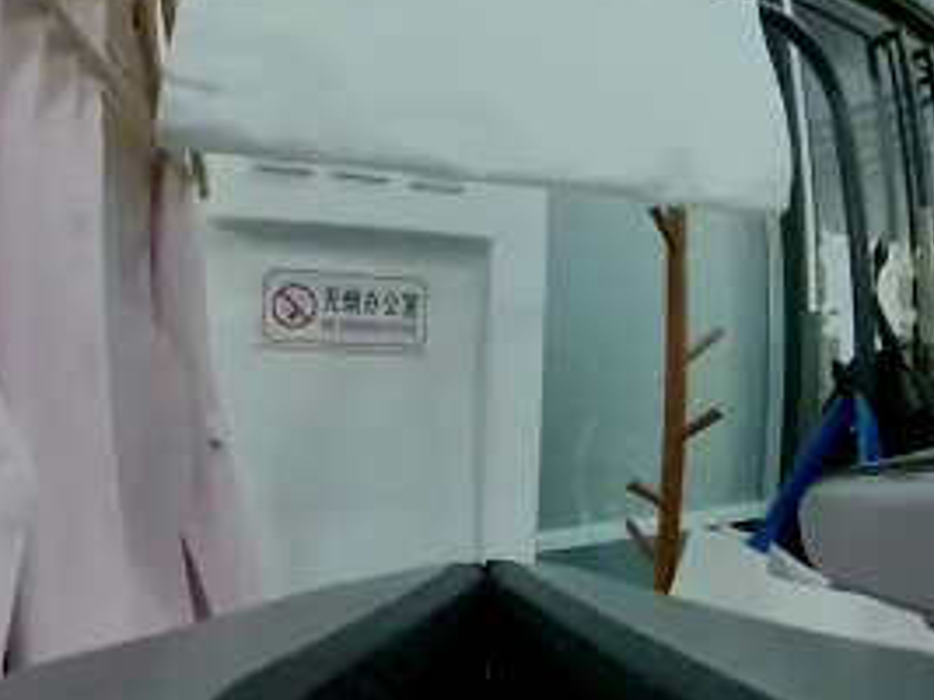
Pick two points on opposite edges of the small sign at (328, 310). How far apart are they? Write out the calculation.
Real size ≈ 25.4 cm
Opposite edges: (261, 305), (428, 318)
Size in pixels = sqrt((428 - 261)^2 + (318 - 305)^2) = 168 px
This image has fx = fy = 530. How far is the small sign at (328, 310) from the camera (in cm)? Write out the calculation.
Distance from the camera = focal length * real size / size in pixels = 530 * 25.4 / 168 = 80.1 cm
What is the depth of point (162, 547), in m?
0.38
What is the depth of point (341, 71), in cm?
35.4
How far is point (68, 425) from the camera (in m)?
0.22
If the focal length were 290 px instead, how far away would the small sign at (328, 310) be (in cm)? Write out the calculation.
Distance from the camera = focal length * real size / size in pixels = 290 * 25.4 / 168 = 43.8 cm
